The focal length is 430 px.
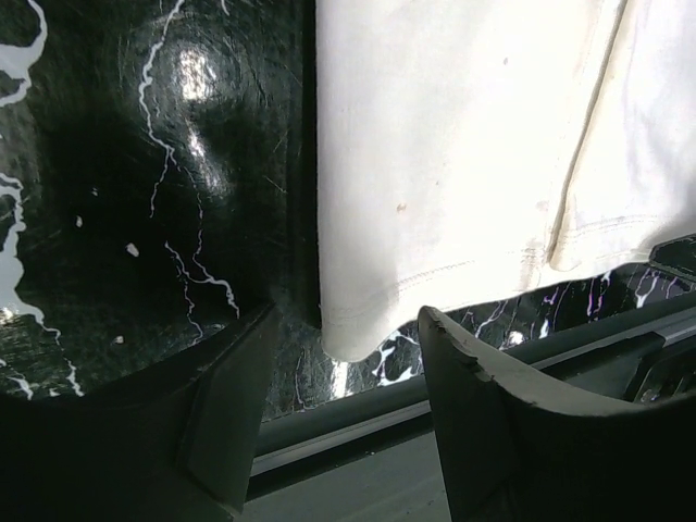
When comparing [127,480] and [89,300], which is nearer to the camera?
[127,480]

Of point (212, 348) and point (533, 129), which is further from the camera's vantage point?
point (533, 129)

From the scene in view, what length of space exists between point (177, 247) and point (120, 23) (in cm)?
5.9

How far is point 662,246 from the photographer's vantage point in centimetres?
24.1

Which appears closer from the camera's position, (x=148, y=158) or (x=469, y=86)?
(x=148, y=158)

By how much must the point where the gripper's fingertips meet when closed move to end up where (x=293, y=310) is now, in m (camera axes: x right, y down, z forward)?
(-0.019, -0.003, 0.008)

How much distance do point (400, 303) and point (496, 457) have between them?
96 mm

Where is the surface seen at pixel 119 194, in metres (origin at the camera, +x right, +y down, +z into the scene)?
(-0.062, -0.019, 0.113)

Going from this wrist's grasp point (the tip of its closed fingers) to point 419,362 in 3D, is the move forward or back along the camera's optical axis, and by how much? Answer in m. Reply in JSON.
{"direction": "forward", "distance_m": 0.057}

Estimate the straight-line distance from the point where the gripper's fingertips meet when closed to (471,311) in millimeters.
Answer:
86

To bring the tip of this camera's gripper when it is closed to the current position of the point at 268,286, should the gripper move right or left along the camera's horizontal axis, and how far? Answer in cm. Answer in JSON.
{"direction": "left", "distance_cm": 2.6}

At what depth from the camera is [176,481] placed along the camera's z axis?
2.80 inches

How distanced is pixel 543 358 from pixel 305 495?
166mm

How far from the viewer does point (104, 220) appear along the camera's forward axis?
114mm

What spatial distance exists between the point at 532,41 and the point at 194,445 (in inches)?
6.54

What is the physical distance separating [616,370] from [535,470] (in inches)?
12.89

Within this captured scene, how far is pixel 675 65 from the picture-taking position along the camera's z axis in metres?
0.199

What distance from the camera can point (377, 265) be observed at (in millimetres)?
153

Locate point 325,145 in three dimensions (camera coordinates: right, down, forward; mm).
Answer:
(-7, -36, 128)

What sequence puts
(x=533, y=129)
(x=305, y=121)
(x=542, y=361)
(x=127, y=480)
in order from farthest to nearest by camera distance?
(x=542, y=361) → (x=533, y=129) → (x=305, y=121) → (x=127, y=480)

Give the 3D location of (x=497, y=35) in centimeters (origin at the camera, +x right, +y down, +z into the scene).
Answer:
(5.1, -7.9, 14.4)

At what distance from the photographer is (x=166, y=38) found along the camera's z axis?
10.4 cm

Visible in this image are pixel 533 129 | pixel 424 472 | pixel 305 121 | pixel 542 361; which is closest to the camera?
pixel 305 121

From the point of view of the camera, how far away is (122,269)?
0.122 metres

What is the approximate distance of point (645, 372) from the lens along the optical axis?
34.4 cm

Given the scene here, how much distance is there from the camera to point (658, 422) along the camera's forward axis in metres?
0.039
